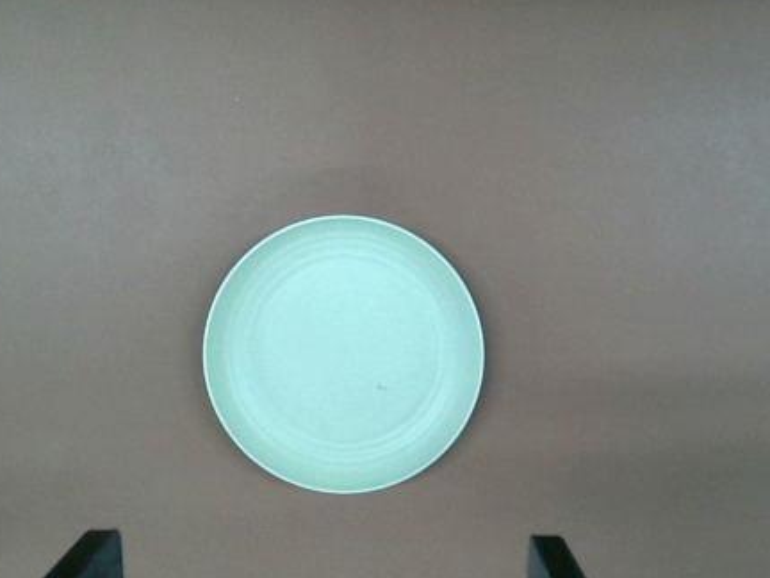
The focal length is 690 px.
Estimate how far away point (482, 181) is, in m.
0.569
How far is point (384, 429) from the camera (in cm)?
57.7
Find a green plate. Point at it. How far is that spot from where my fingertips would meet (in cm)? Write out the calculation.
Where the fingertips would meet: at (331, 550), depth ≈ 16.4 cm
Green plate: at (343, 348), depth ≈ 57.3 cm
Ahead = object depth - fingertip depth = 57.3 - 16.4 = 40.9 cm
Right of the fingertips ≈ -1.7 cm
Down from the fingertips ≈ -1.9 cm
Distance = sqrt(ahead^2 + right^2 + down^2) = sqrt(40.9^2 + (-1.7)^2 + (-1.9)^2) = 41.0 cm
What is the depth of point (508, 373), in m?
0.579
